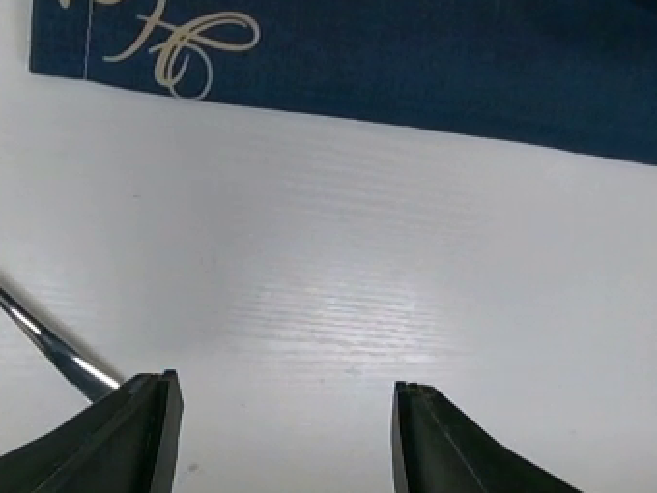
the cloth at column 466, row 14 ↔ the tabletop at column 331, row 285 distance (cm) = 12
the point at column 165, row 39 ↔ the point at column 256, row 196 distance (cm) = 7
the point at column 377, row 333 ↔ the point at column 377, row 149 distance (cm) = 8
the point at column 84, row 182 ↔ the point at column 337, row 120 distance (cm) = 10
